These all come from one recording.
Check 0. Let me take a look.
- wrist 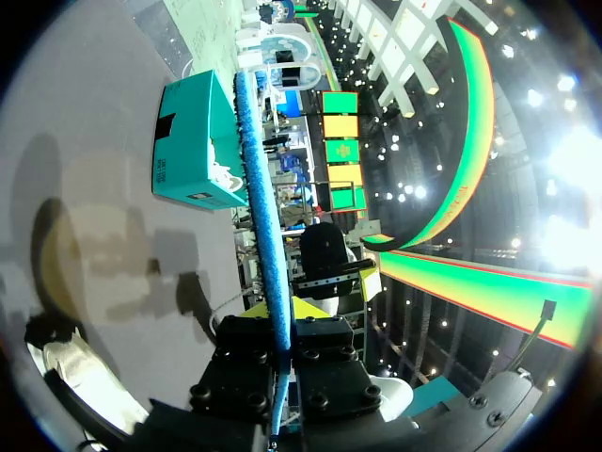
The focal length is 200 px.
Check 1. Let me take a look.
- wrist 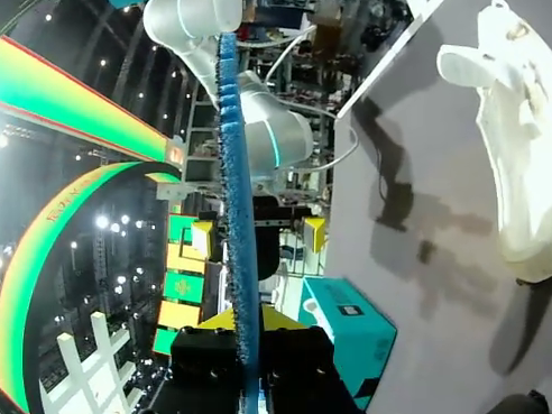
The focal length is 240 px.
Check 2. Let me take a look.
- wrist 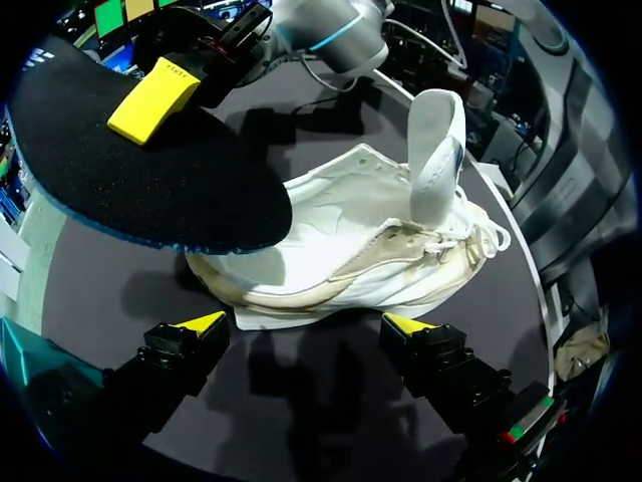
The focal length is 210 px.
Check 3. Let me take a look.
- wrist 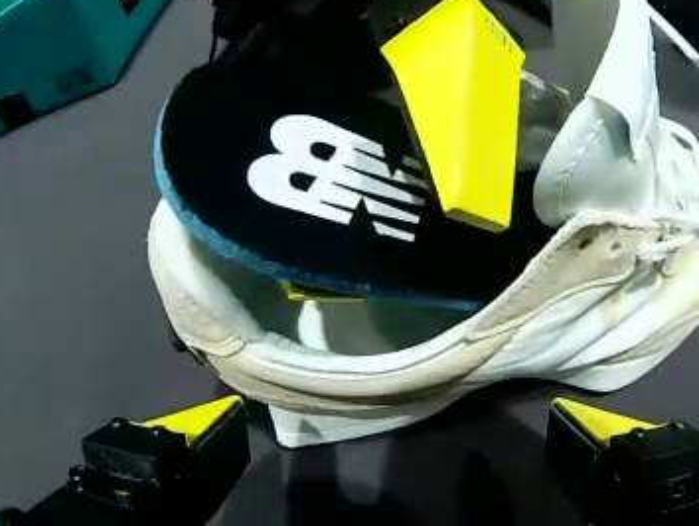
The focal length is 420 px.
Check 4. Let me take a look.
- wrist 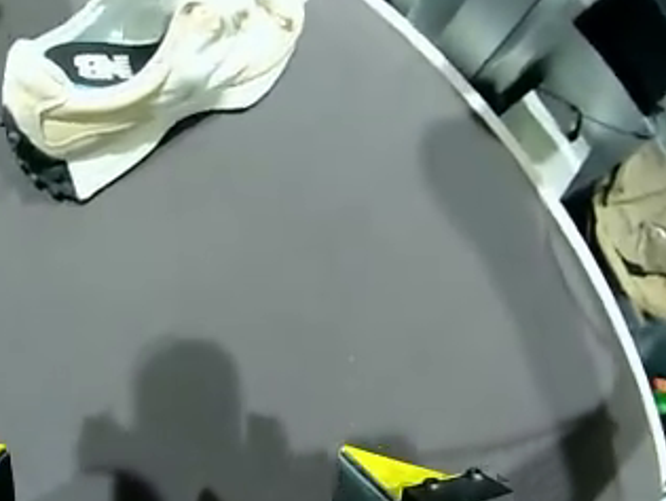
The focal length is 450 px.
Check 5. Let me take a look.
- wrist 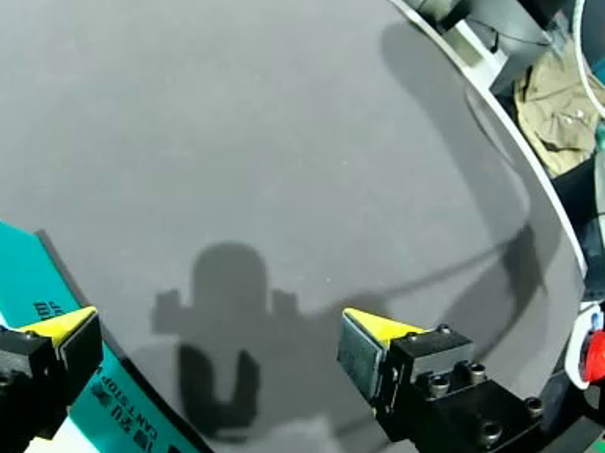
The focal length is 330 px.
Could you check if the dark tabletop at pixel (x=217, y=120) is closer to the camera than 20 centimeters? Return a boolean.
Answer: False
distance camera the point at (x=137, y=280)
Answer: Looks like 27.8 centimeters.
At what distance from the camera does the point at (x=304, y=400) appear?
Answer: It's roughly 30.2 centimeters from the lens.
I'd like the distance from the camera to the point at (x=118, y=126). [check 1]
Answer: I'd say 389.3 centimeters.
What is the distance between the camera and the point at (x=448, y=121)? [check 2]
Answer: Close to 7.7 centimeters.
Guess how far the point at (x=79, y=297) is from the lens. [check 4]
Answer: About 25.8 centimeters.
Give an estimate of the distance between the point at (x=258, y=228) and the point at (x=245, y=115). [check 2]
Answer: Best guess: 39.5 centimeters.
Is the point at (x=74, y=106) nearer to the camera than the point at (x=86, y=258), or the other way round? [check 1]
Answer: The point at (x=74, y=106) sits closer.
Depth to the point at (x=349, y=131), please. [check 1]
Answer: The point at (x=349, y=131) sits about 82.3 centimeters away.
